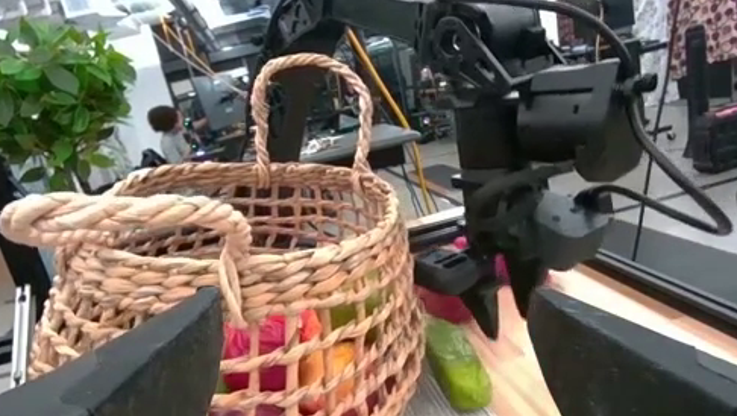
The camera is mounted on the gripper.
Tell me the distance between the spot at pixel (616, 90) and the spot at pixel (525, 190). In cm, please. 9.6 cm.
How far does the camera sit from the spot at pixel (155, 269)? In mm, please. 239 mm.
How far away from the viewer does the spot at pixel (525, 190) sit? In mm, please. 381 mm.
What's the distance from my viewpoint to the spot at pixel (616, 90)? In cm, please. 31.3 cm.
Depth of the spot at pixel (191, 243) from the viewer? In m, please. 0.465 m.
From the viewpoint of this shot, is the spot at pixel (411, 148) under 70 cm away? No.
